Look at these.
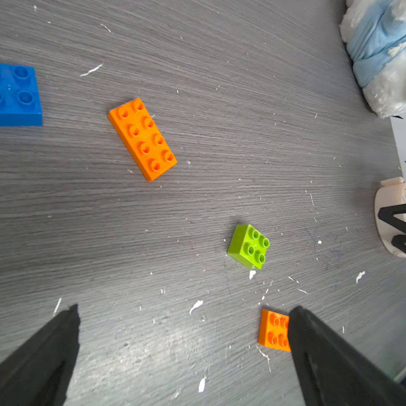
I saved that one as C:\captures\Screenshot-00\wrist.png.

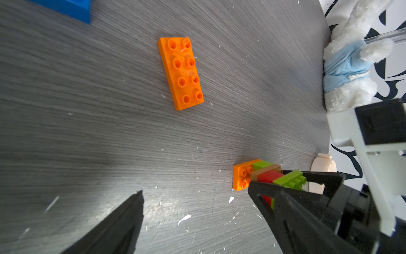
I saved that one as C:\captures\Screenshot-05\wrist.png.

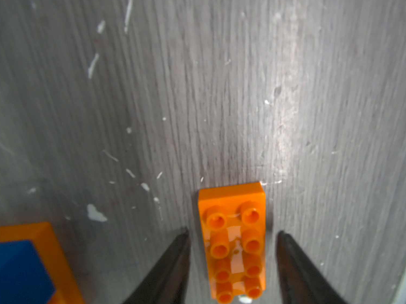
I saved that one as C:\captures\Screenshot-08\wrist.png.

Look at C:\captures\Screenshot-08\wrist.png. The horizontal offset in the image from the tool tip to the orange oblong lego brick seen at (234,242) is 2 mm to the right.
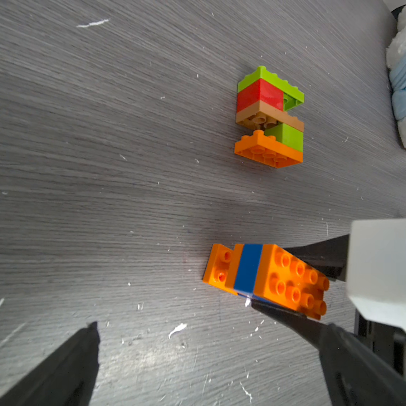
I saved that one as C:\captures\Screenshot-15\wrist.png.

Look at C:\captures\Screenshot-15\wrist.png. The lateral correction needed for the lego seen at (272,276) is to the right.
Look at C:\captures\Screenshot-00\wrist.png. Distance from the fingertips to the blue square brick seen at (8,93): 161 mm.
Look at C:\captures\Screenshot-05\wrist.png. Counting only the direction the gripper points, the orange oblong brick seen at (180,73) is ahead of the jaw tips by 82 mm.
